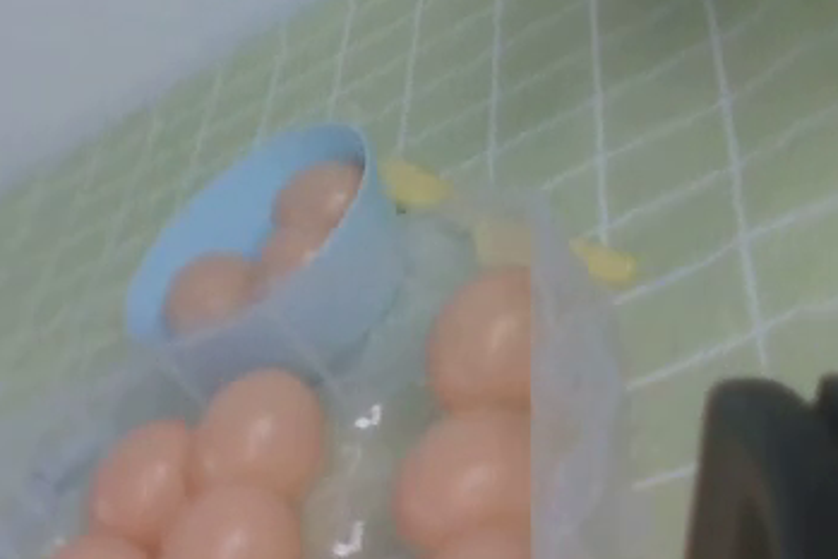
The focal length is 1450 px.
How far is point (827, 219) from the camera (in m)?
0.445
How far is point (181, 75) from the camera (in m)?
0.902
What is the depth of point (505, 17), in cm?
68.8
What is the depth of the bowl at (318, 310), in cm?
55.3
